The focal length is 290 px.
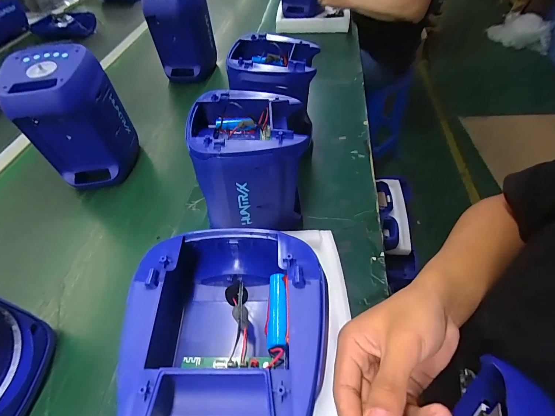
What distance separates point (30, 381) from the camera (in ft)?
1.293

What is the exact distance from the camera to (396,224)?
1054mm

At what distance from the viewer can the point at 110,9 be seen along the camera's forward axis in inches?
71.04

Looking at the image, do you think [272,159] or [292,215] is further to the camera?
[292,215]

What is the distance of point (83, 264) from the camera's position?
55.8cm

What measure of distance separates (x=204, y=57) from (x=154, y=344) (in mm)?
960

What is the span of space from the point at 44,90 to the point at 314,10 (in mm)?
1085

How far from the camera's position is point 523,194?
1.092 ft

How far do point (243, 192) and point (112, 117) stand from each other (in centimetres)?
40.6

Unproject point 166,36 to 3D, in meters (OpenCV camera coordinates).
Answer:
(-0.346, -0.531, 0.919)

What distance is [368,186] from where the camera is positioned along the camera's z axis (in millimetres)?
636

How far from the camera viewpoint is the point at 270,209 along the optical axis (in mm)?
487

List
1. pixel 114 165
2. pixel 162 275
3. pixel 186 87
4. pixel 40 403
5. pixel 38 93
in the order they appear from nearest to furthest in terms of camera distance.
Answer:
1. pixel 162 275
2. pixel 40 403
3. pixel 38 93
4. pixel 114 165
5. pixel 186 87

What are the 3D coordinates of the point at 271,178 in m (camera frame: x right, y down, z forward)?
(-0.009, -0.043, 0.438)

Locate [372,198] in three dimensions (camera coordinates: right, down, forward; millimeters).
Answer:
(198, -19, 613)

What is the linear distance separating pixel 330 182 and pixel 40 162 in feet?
2.056

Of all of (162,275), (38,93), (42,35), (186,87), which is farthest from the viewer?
(42,35)

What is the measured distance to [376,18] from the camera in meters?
1.181

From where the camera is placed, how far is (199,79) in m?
0.984

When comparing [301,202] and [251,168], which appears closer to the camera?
[251,168]

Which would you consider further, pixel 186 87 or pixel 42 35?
pixel 42 35

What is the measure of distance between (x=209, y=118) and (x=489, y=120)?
2.357m

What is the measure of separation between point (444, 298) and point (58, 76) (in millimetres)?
694
